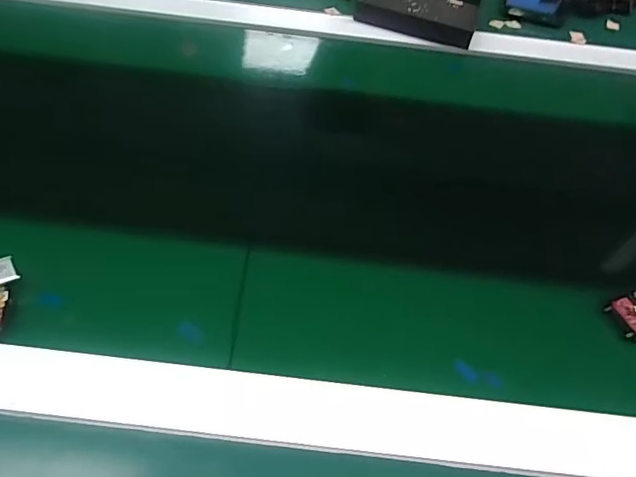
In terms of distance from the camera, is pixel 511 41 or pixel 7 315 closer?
pixel 7 315

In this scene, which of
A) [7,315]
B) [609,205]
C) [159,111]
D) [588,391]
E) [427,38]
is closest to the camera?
[7,315]

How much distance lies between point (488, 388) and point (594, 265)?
71.3 cm

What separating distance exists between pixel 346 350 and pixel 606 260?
756 mm

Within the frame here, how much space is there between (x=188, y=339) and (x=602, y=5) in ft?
2.16

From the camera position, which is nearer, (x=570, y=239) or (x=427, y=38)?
(x=427, y=38)

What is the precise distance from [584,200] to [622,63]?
38.8 centimetres

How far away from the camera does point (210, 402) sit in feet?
2.13

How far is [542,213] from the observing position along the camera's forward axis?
0.99 meters

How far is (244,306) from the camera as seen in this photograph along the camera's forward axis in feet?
1.14

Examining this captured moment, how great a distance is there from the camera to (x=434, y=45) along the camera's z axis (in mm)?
576

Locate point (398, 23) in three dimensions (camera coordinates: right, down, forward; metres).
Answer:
(0.093, -0.252, 0.588)

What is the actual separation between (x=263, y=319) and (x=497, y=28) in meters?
0.48

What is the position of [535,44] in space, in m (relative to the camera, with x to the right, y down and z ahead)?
(0.251, -0.226, 0.592)

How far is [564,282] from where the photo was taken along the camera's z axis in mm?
976

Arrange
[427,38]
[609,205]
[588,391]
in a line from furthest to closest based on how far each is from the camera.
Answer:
[609,205]
[427,38]
[588,391]

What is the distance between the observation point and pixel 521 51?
0.59 meters

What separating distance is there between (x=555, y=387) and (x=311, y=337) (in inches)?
6.63

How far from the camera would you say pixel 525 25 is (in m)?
0.63

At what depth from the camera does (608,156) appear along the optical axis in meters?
0.93

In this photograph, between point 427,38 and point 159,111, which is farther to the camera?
point 159,111

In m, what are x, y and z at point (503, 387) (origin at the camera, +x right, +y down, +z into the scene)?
(0.123, 0.099, 0.340)

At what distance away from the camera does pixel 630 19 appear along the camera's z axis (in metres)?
0.67
